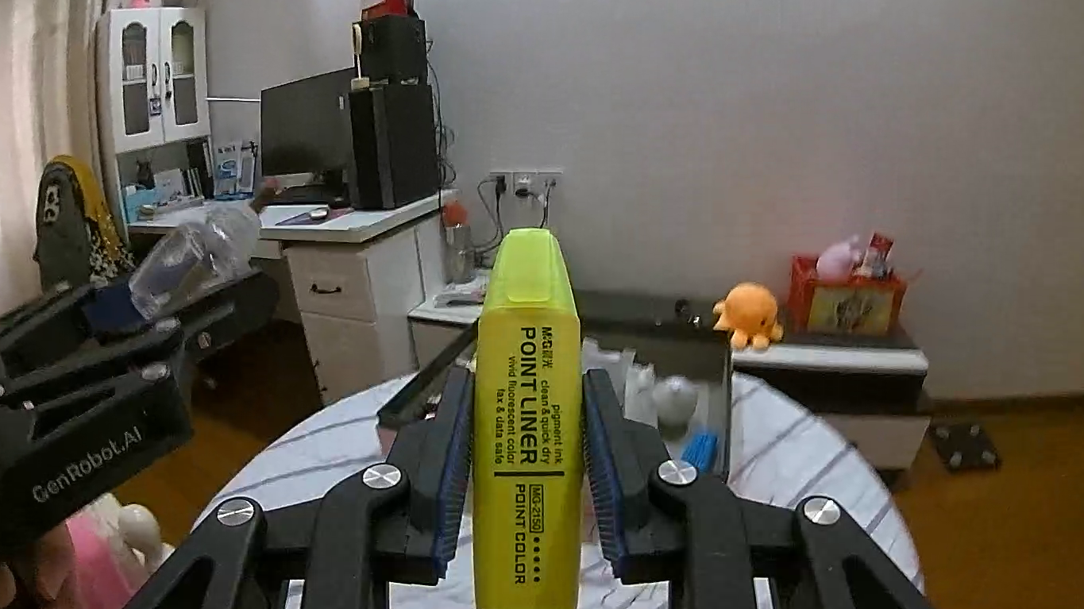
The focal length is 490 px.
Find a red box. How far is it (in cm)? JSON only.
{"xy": [862, 306], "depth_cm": 108.1}
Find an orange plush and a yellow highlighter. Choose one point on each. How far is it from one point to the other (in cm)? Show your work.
Orange plush: pixel (748, 310), depth ≈ 113.1 cm
Yellow highlighter: pixel (527, 406), depth ≈ 10.1 cm
Offset in the image plane ≈ 56.6 cm
Depth offset = 113.1 - 10.1 = 103.0 cm
Straight-line distance = sqrt(offset in the image plane^2 + depth offset^2) = sqrt(56.6^2 + 103.0^2) = 117.5 cm
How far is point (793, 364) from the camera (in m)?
1.035
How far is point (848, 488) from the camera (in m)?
0.298
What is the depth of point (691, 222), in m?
1.399
